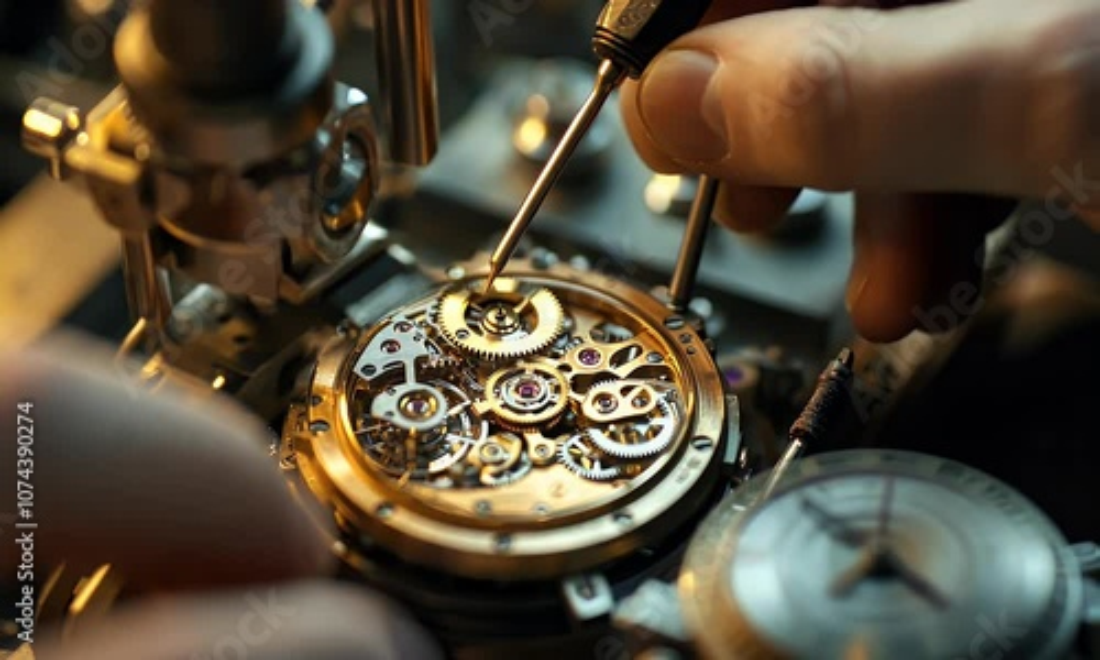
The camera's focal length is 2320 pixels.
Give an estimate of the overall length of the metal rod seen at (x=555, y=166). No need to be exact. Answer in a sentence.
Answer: It measures roughly 3cm.
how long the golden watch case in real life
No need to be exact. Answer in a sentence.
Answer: It's 4cm long.
